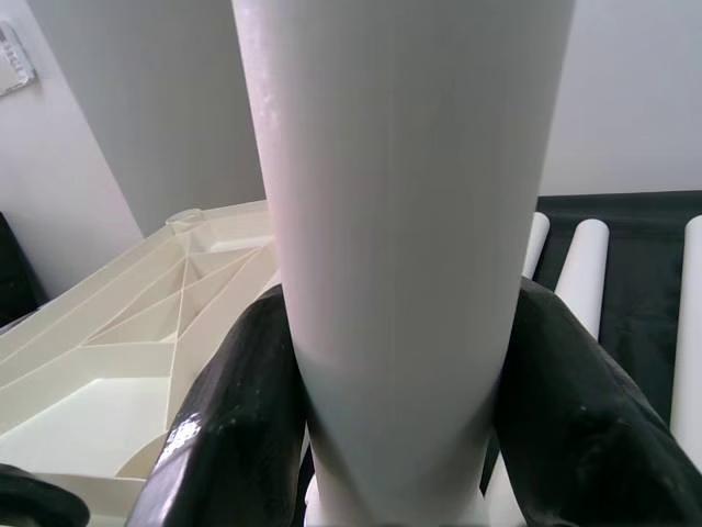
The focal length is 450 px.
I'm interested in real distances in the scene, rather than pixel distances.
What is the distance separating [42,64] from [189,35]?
10.72 inches

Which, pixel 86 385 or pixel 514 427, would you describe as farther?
pixel 86 385

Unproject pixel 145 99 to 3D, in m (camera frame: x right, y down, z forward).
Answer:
(-0.378, -0.290, 0.799)

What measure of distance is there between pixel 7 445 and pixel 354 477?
29.6 centimetres

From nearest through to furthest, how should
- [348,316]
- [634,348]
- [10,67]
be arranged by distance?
1. [348,316]
2. [634,348]
3. [10,67]

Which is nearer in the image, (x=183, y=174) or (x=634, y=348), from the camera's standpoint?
(x=634, y=348)

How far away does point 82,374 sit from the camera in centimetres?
31.4

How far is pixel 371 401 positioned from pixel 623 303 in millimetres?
286

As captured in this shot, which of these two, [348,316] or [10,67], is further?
[10,67]

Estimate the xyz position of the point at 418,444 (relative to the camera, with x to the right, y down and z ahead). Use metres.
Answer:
(0.010, 0.028, 0.066)

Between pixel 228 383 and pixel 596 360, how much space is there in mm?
49

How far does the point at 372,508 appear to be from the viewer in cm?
7.5

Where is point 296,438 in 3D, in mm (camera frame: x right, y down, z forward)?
(-8, 27, 65)

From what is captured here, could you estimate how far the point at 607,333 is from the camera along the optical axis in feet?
0.873

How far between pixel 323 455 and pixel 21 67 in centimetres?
99.0

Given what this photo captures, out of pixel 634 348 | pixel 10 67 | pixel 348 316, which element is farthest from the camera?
pixel 10 67

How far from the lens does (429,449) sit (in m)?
0.067

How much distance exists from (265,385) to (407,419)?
21 mm

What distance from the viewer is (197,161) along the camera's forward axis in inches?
32.37

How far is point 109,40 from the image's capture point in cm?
77.1

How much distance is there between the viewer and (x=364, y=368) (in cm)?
6.0

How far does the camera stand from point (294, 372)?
0.067 meters

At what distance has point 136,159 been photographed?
33.21 inches
